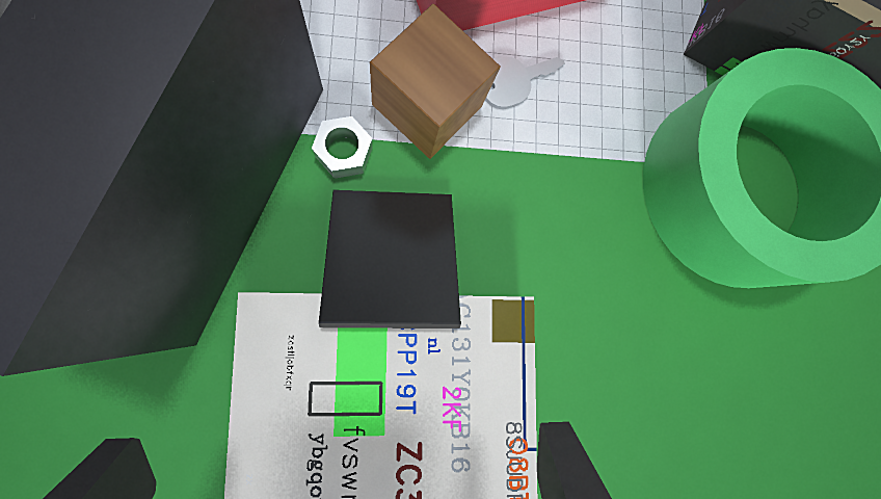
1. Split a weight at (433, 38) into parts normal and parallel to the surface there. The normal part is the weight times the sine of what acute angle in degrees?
90
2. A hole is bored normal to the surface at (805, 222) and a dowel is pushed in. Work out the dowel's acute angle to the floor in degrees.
0
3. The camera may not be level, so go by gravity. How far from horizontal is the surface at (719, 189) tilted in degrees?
0
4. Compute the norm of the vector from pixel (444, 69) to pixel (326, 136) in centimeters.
6.6
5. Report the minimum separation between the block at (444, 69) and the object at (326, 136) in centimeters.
1.5
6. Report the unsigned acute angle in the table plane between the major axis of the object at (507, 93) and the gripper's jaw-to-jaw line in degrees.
20
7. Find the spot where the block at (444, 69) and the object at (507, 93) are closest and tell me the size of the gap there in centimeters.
0.4
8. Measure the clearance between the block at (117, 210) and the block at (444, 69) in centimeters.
2.6
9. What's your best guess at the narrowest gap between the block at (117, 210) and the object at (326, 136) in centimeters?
1.0
